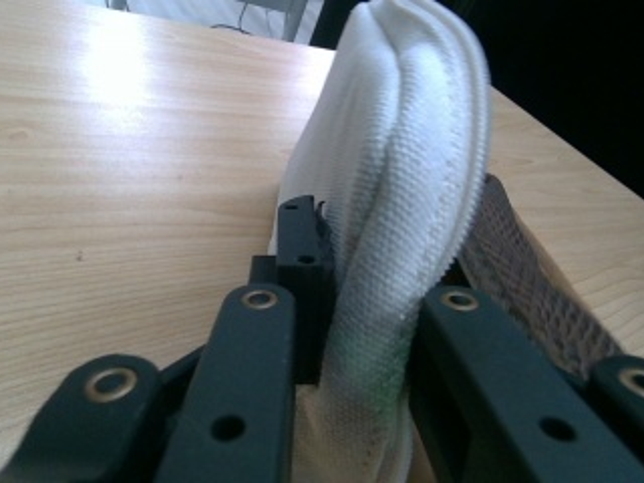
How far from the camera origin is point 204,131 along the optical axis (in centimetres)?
29.1

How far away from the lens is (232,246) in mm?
223

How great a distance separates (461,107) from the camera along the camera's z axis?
0.089 meters

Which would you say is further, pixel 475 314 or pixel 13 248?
pixel 13 248

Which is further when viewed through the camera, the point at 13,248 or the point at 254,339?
the point at 13,248

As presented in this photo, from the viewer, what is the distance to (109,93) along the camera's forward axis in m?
0.282

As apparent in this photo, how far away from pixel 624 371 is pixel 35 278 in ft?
0.616

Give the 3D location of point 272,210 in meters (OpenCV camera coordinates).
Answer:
(-0.029, -0.018, 0.256)

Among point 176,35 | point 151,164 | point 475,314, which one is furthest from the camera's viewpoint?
point 176,35

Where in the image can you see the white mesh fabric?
(401,172)

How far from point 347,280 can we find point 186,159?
20.2 centimetres

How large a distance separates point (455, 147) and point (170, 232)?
0.162 metres

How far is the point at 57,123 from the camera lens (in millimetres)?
240

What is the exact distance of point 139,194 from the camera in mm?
225

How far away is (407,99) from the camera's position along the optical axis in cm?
8.8

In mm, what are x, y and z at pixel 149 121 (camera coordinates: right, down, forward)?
(-110, -77, 275)

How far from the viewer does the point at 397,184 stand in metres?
0.084

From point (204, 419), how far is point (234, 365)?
0.033 feet
